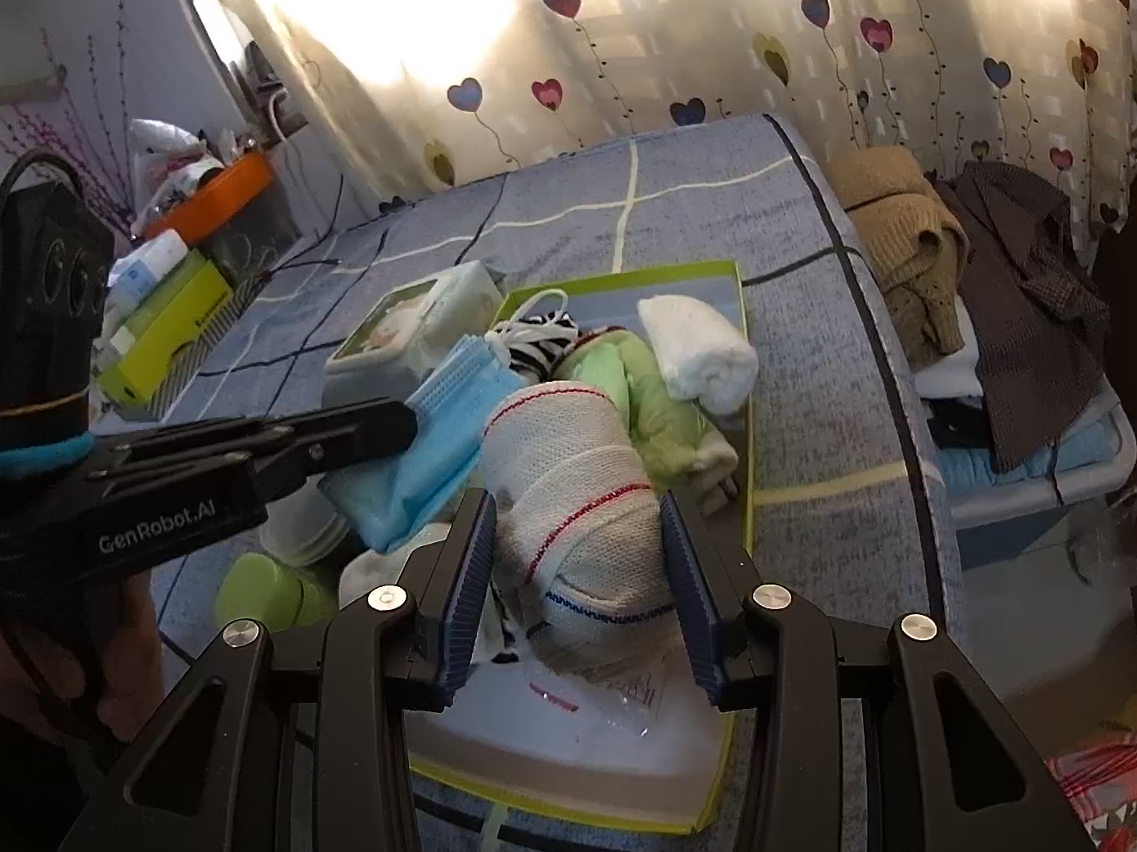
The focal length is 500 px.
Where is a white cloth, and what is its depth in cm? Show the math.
Location: (704, 356)
Edges: (659, 367), (743, 335)
Span in pixels = √((743 − 659)² + (367 − 335)²) = 90 px
Actual span ≈ 3.9 cm
Distance from the camera = focal length × actual span / span in pixels = 500 × 3.9 / 90 = 21.7 cm
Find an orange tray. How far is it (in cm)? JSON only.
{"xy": [245, 178], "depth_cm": 72.0}
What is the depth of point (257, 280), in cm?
73.4
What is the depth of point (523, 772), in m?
0.149
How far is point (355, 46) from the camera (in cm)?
56.4
